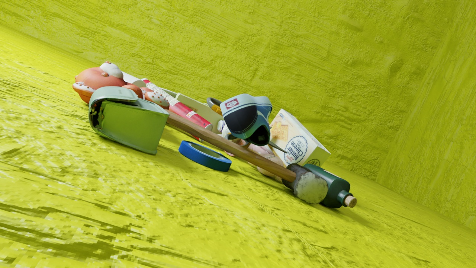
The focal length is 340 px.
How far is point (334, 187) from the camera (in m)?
0.659
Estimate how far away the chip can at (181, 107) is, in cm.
83.2
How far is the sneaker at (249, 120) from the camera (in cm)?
69.2
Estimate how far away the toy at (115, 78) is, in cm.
66.5
